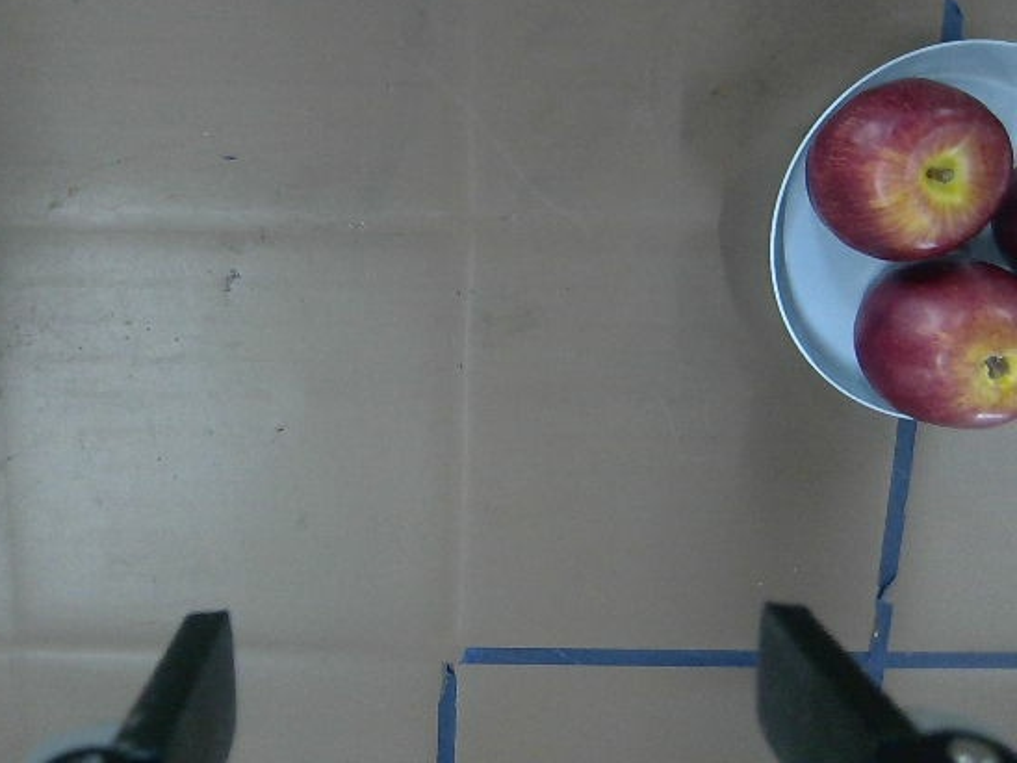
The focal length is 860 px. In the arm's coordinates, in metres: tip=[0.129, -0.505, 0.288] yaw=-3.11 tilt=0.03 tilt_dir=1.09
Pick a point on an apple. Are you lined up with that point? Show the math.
Apple: at (912, 158)
Spot straight below the gripper: (461, 363)
Offset right in the image ≈ 0.186 m
Offset up in the image ≈ 0.096 m
Image right, in the arm's axes = (cos(yaw), sin(yaw)) = (cos(-3.11), sin(-3.11)) = (-1.000, -0.032)
Image up, in the arm's axes = (-sin(yaw), cos(yaw)) = (0.032, -1.000)
Move = offset right × image right + offset up × image up = 0.186 × (-1.000, -0.032) + 0.096 × (0.032, -1.000) = (-0.183, -0.102) m
Goal = tip + move = (0.129, -0.505) + (-0.183, -0.102) = (-0.054, -0.607) m
Length of the move = √((-0.183)² + (-0.102)²) = 0.210 m
Lined up (within 0.02 m)? 0.210 ≥ 0.02, so no
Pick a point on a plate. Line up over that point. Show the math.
Plate: at (821, 275)
Spot straight below the gripper: (461, 363)
Offset right in the image ≈ 0.178 m
Offset up in the image ≈ 0.042 m
Image right, in the arm's axes = (cos(yaw), sin(yaw)) = (cos(-3.11), sin(-3.11)) = (-1.000, -0.032)
Image up, in the arm's axes = (-sin(yaw), cos(yaw)) = (0.032, -1.000)
Move = offset right × image right + offset up × image up = 0.178 × (-1.000, -0.032) + 0.042 × (0.032, -1.000) = (-0.177, -0.048) m
Goal = tip + move = (0.129, -0.505) + (-0.177, -0.048) = (-0.048, -0.553) m
Length of the move = √((-0.177)² + (-0.048)²) = 0.183 m
Lined up to begin with (within 0.02 m)? 0.183 ≥ 0.02, so no
